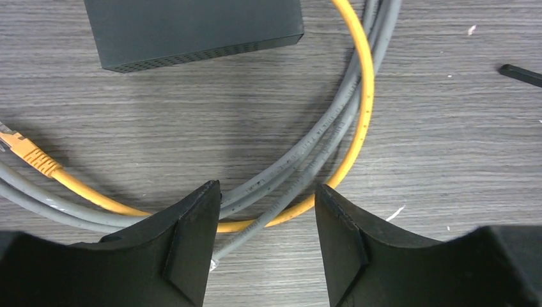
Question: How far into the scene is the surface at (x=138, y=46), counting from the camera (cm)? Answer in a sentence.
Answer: It's about 13.2 centimetres away.

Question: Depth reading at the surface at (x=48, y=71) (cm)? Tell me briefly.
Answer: Around 15.3 centimetres.

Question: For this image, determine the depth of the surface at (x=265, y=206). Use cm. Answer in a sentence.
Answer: I'd estimate 17.3 centimetres.

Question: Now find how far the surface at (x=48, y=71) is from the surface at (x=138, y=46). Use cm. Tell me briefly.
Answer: Estimated: 6.5 centimetres.

